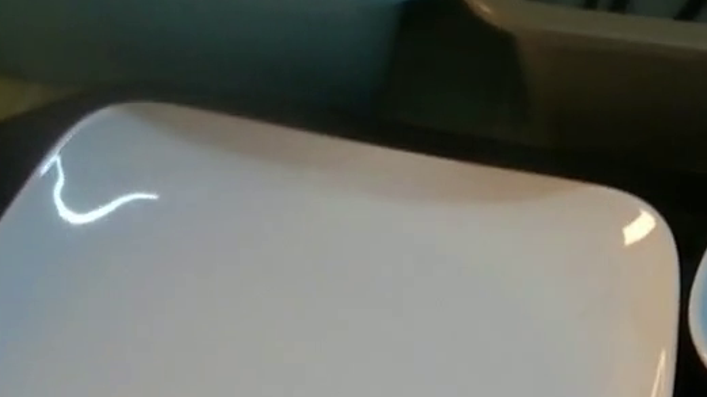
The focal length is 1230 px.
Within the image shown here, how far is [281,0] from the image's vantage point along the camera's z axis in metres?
0.44

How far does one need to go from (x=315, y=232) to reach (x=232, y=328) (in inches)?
1.98

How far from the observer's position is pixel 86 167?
478 mm

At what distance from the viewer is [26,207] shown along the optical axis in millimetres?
463

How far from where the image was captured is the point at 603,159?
0.47 m

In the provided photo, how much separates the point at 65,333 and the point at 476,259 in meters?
0.14

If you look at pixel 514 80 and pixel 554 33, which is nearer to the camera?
pixel 554 33

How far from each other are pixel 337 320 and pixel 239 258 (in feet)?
0.15

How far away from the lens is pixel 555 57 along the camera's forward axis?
1.395 ft

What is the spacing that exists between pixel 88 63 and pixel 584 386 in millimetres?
239

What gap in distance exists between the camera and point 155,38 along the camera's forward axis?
486mm

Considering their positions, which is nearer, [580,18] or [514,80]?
[580,18]

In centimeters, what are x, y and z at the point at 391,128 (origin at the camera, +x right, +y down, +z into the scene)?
(1.5, -2.8, 49.0)

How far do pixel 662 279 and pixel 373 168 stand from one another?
0.12 meters

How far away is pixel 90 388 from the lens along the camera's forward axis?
426 mm

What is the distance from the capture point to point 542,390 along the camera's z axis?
1.332 ft

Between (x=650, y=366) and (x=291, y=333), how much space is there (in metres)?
0.12

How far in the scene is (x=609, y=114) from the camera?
0.45 meters

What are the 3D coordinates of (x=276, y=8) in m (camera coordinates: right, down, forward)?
(-0.026, -0.066, 0.451)

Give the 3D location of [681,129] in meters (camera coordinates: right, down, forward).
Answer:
(0.120, -0.026, 0.445)

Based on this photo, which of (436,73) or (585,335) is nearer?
(585,335)
